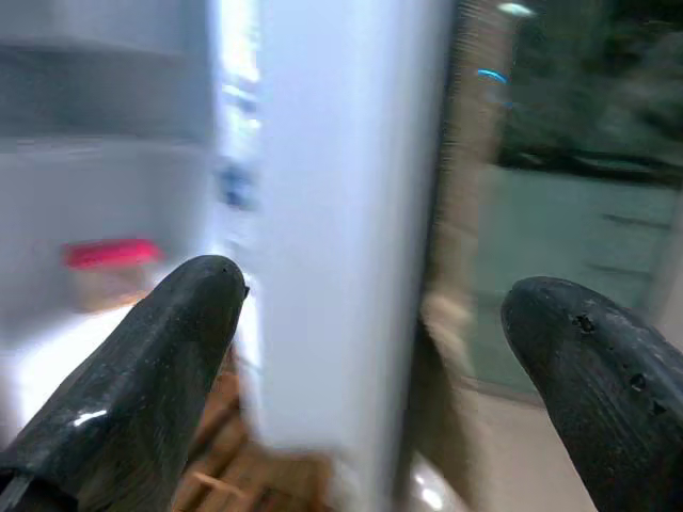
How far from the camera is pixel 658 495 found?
6.0 cm

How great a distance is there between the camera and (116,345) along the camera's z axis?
6.4 cm

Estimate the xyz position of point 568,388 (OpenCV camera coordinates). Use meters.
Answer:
(0.040, 0.024, 0.078)

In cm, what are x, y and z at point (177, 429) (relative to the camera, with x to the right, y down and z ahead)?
(-2.7, 2.9, 7.0)

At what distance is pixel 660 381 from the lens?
60mm

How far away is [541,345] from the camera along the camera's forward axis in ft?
0.277

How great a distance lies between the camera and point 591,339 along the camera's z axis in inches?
2.76

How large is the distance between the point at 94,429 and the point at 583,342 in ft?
0.241

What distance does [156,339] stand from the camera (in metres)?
0.065

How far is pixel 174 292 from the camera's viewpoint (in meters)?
0.075

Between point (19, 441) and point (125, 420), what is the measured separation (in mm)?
12

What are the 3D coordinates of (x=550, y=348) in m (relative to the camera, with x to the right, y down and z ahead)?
(0.038, 0.018, 0.081)

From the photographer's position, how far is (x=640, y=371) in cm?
6.2

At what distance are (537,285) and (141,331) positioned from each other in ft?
0.243

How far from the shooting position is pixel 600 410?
0.228 feet

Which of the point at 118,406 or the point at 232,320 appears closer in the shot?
the point at 118,406
